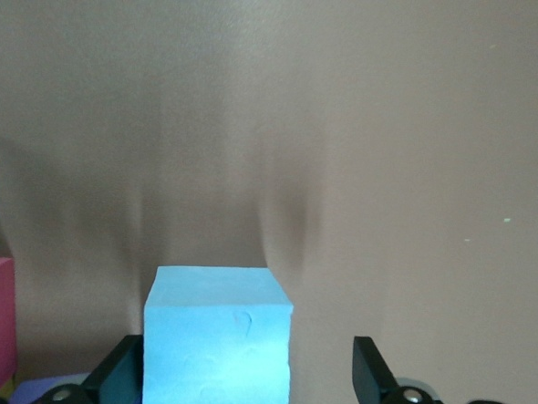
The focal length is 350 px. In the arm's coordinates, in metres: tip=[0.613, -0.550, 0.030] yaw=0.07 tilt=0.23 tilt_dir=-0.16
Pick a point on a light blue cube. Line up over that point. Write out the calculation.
Light blue cube: at (218, 309)
Spot straight below the gripper: (248, 356)
Error right in the picture ≈ -0.015 m
Error up in the picture ≈ 0.033 m
Picture right, in the arm's axes = (cos(yaw), sin(yaw)) = (cos(0.07), sin(0.07)) = (0.998, 0.070)
Picture up, in the arm's axes = (-sin(yaw), cos(yaw)) = (-0.070, 0.998)
Move = error right × picture right + error up × picture up = -0.015 × (0.998, 0.070) + 0.033 × (-0.070, 0.998) = (-0.017, 0.032) m
Target = tip + move = (0.613, -0.550) + (-0.017, 0.032) = (0.596, -0.518) m
Length of the move = √((-0.017)² + 0.032²) = 0.036 m
Lined up before moving (within 0.02 m)? 0.036 ≥ 0.02, so no
